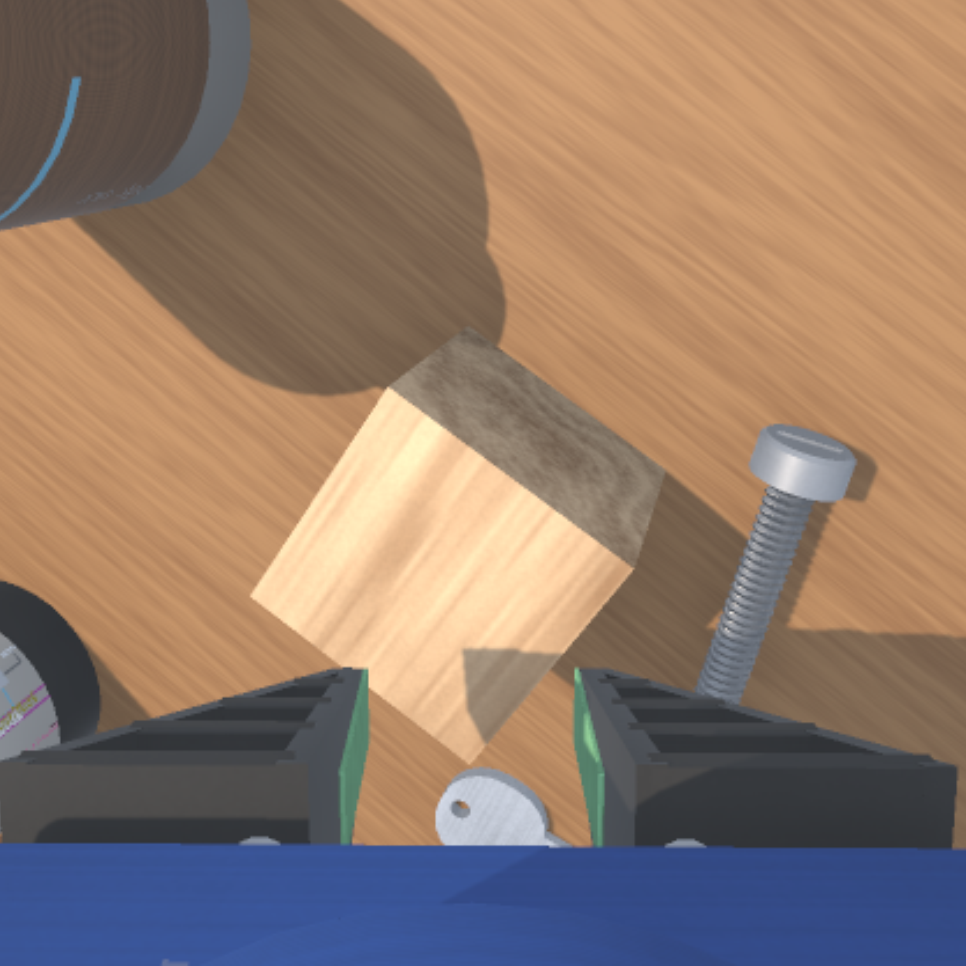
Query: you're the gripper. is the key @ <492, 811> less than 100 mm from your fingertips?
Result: Yes
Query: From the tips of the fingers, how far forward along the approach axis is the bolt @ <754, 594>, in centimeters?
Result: Approximately 4.2 cm
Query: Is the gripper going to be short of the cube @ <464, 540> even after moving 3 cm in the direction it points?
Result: No
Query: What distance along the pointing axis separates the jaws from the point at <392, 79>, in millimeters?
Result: Approximately 60 mm
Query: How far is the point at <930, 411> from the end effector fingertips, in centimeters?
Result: Approximately 9.0 cm
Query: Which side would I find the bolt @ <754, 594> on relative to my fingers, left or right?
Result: Right
